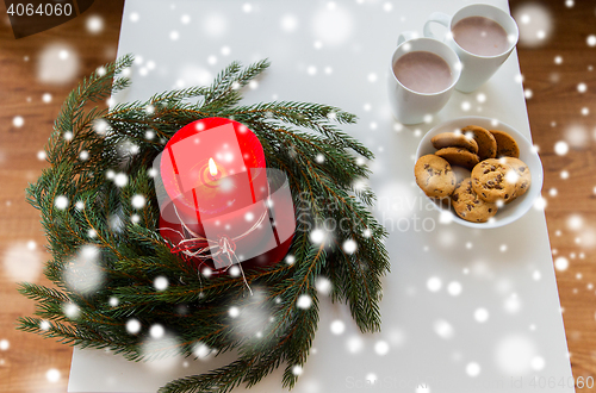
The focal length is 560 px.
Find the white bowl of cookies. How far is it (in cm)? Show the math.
Location: (478, 170)
Edges: (417, 150), (540, 192)
Size in pixels = sqrt((540 - 417)^2 + (192 - 150)^2) = 130 px
Actual size: about 14.2 cm
Distance from the camera = focal length * actual size / size in pixels = 560 * 14.2 / 130 = 61.2 cm
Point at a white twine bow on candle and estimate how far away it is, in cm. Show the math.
Location: (211, 245)
Edges: (160, 229), (235, 248)
Size in pixels = sqrt((235 - 160)^2 + (248 - 229)^2) = 77 px
Actual size: about 7.5 cm
Distance from the camera = focal length * actual size / size in pixels = 560 * 7.5 / 77 = 54.5 cm
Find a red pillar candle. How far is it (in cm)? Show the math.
Location: (221, 193)
Edges: (186, 125), (256, 263)
Size in pixels = sqrt((256 - 186)^2 + (263 - 125)^2) = 155 px
Actual size: about 14.1 cm
Distance from the camera = focal length * actual size / size in pixels = 560 * 14.1 / 155 = 50.9 cm
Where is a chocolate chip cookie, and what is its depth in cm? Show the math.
Location: (454, 141)
Edges: (430, 139), (477, 144)
Size in pixels = sqrt((477 - 430)^2 + (144 - 139)^2) = 47 px
Actual size: about 5.1 cm
Distance from the camera = focal length * actual size / size in pixels = 560 * 5.1 / 47 = 60.8 cm
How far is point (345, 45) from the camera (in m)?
0.743
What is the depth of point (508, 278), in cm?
64.5
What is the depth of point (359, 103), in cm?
71.5
